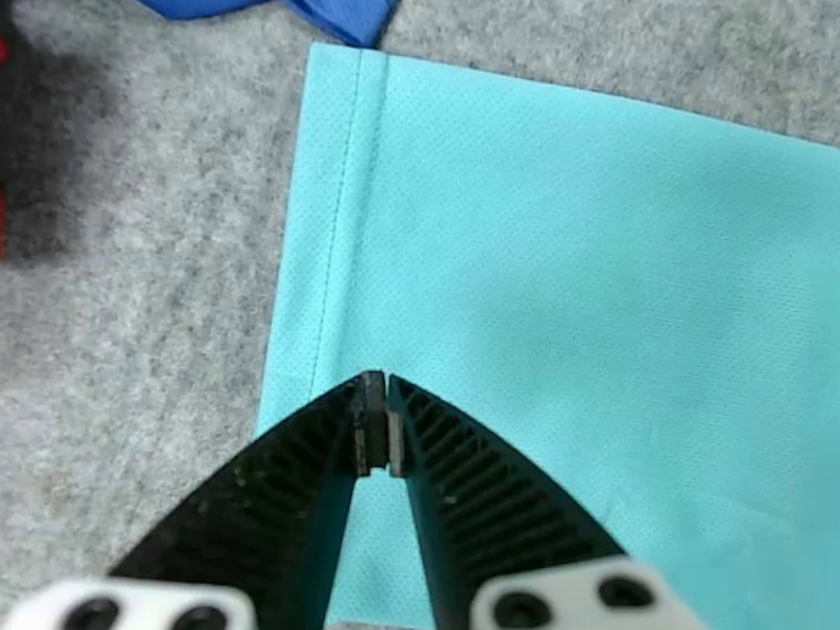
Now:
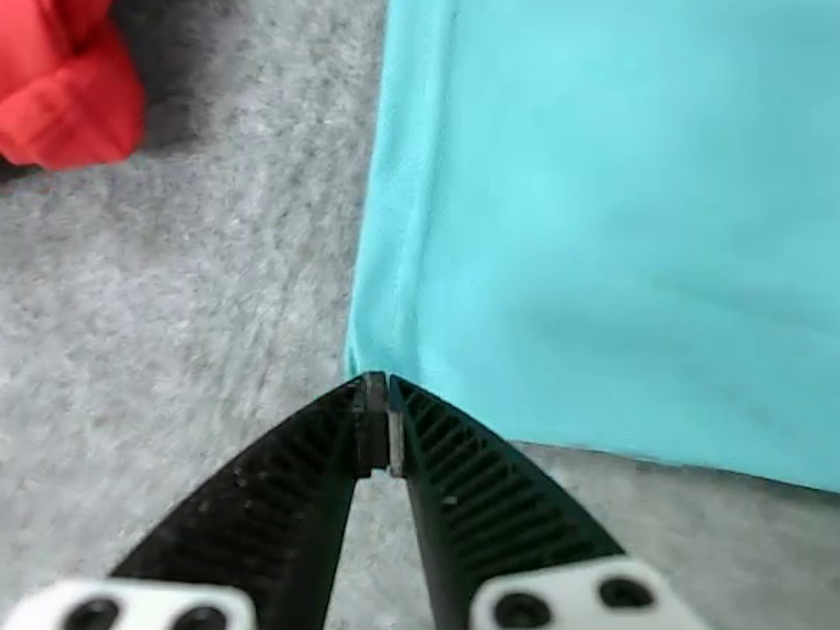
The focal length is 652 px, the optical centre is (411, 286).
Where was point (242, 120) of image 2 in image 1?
[117, 232]
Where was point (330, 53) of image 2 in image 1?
[220, 164]
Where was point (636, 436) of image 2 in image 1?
hidden
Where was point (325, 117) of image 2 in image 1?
[213, 234]
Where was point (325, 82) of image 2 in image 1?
[213, 196]
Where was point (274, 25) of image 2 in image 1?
[158, 129]
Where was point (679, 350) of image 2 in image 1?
[580, 496]
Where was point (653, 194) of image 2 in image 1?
[562, 335]
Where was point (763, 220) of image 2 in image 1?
[671, 367]
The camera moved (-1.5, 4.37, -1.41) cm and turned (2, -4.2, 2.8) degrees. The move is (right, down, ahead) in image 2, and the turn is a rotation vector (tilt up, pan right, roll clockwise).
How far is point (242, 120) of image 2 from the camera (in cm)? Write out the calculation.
Same point in image 1: (117, 232)
Lens distortion: small
Without the rotation = (117, 232) rotated by (-2, 4.2, -2.8) degrees = (172, 269)
Parallax in y = 269 − 120 = 149 px
Pixels from centre = 269 − 286 = -17 px
Depth = (focal length × move down − pixels from centre × move ahead) ÷ parallax = (652 × 4.37 − (-17) × (-1.41)) ÷ 149 = (2849.24 − 23.97) ÷ 149 = 2825.27 ÷ 149 = 19.0 cm
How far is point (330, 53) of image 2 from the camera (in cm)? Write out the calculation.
Same point in image 1: (220, 164)
Lens distortion: small
Without the rotation = (220, 164) rotated by (-2, 4.2, -2.8) degrees = (267, 198)
Parallax in y = 198 − 53 = 145 px
Pixels from centre = 198 − 286 = -88 px
Depth = (focal length × move down − pixels from centre × move ahead) ÷ parallax = (652 × 4.37 − (-88) × (-1.41)) ÷ 145 = (2849.24 − 124.08) ÷ 145 = 2725.16 ÷ 145 = 18.8 cm
